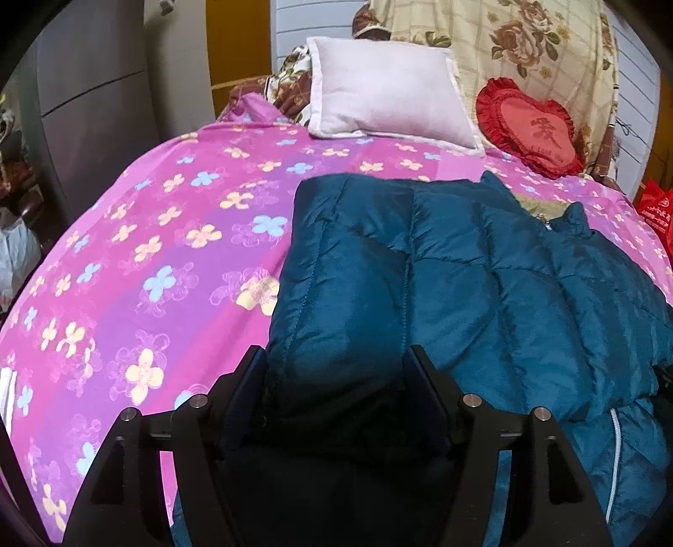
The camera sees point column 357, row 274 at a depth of 0.131 m.
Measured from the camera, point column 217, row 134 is 0.449 m away.
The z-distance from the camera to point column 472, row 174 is 0.374 m.
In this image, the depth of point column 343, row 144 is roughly 0.436 m.
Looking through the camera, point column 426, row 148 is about 0.449 m away.
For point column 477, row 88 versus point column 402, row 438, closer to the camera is point column 402, row 438.
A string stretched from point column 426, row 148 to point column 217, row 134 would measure 0.440 m.
